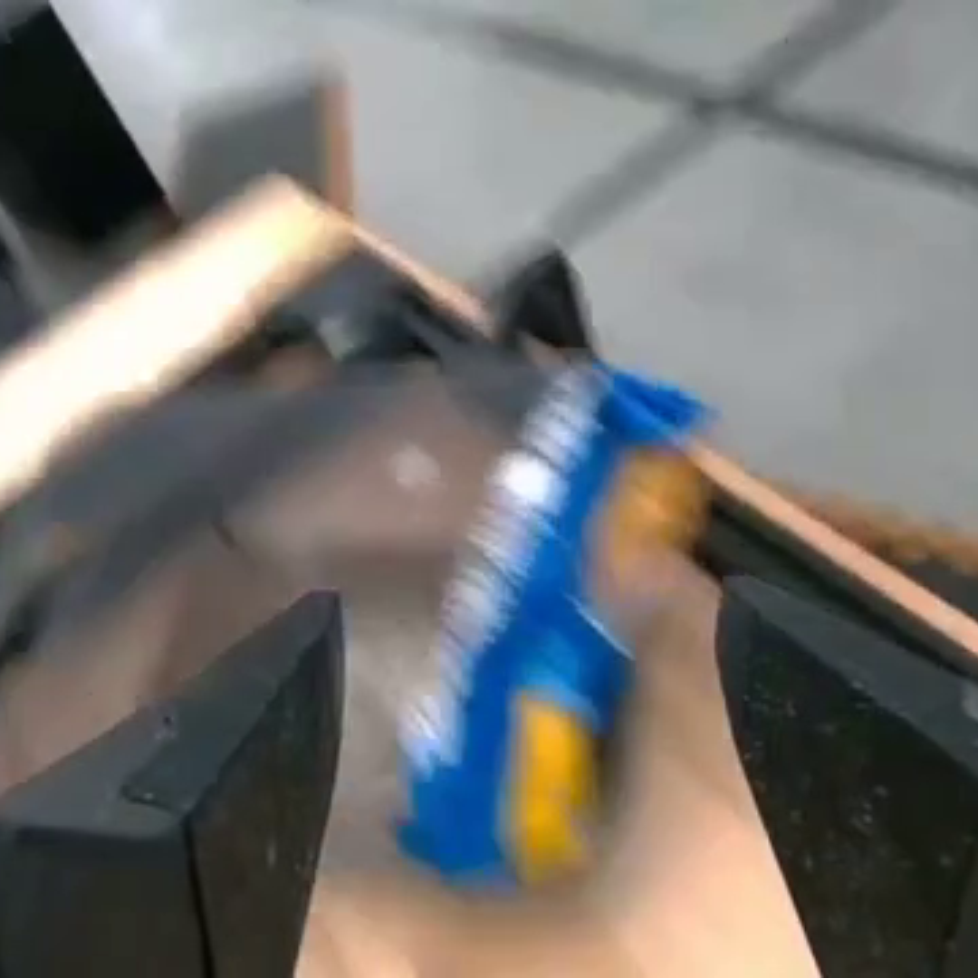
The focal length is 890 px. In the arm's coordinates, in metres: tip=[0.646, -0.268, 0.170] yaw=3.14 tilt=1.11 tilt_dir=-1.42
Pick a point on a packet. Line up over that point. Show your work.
Packet: pixel (517, 691)
Spot straight below the gripper: (667, 969)
Error right in the image ≈ -0.012 m
Error up in the image ≈ 0.023 m
Image right, in the arm's axes = (cos(yaw), sin(yaw)) = (cos(3.14), sin(3.14)) = (-1.000, 0.002)
Image up, in the arm's axes = (-sin(yaw), cos(yaw)) = (-0.002, -1.000)
Move = error right * image right + error up * image up = -0.012 * (-1.000, 0.002) + 0.023 * (-0.002, -1.000) = (0.012, -0.023) m
Target = tip + move = (0.646, -0.268) + (0.012, -0.023) = (0.658, -0.291) m
Distance to move = sqrt(0.012^2 + (-0.023)^2) = 0.026 m
Lined up before the move (within 0.02 m)? 0.026 >= 0.02, so no
